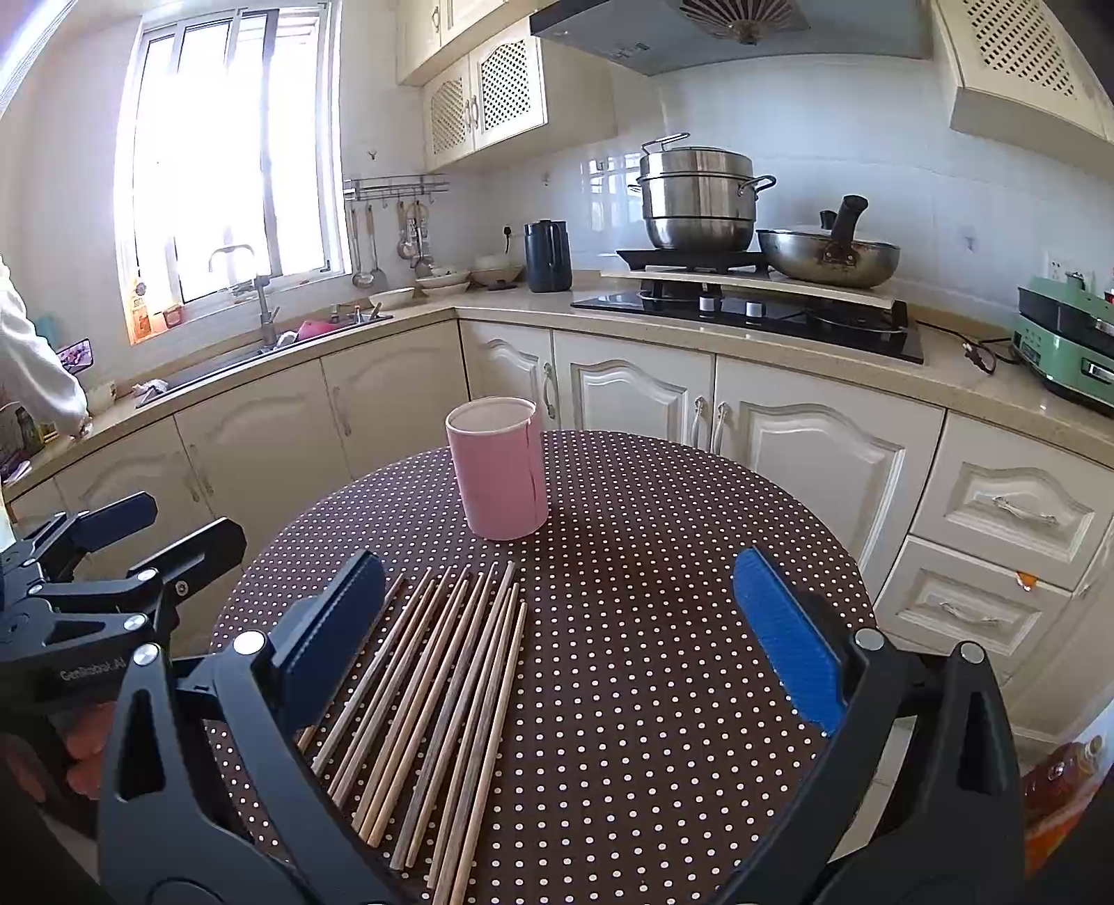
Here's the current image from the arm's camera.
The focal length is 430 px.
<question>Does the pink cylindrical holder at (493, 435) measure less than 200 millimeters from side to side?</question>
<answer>Yes.</answer>
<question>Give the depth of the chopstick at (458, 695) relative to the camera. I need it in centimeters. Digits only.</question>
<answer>23.7</answer>
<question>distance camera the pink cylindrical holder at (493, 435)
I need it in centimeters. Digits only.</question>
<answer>34.5</answer>
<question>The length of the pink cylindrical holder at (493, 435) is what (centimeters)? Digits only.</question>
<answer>13.6</answer>
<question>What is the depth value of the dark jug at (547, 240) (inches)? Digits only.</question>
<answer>49.2</answer>
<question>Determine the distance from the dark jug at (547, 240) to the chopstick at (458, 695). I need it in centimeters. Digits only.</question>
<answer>126.6</answer>
